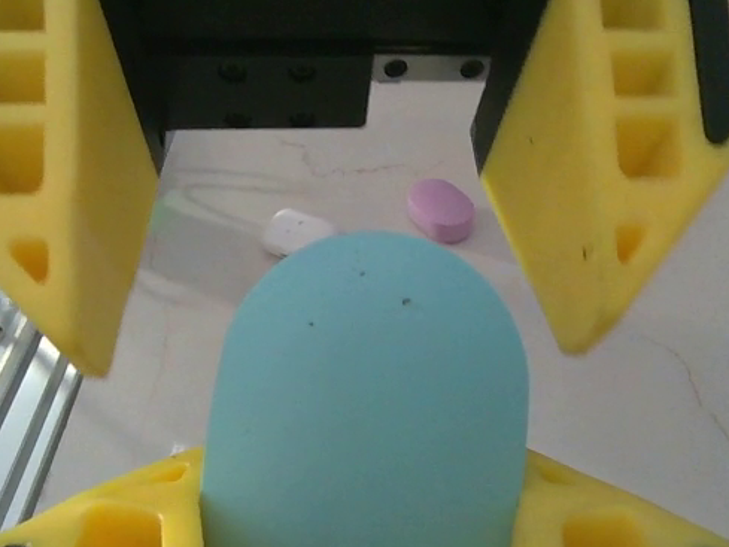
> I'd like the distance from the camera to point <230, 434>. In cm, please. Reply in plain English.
Relative to the camera, point <230, 434> sits at a depth of 6.8 cm.
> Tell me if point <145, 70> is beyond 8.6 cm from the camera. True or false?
True.
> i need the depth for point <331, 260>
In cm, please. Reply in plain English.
The estimated depth of point <331, 260> from the camera is 7.0 cm.
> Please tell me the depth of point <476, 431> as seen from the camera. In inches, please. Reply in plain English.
From the viewpoint of this photo, point <476, 431> is 2.6 in away.
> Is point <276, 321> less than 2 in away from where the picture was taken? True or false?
False.
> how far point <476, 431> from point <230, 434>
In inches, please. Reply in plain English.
Measured point to point, point <476, 431> and point <230, 434> are 1.1 in apart.
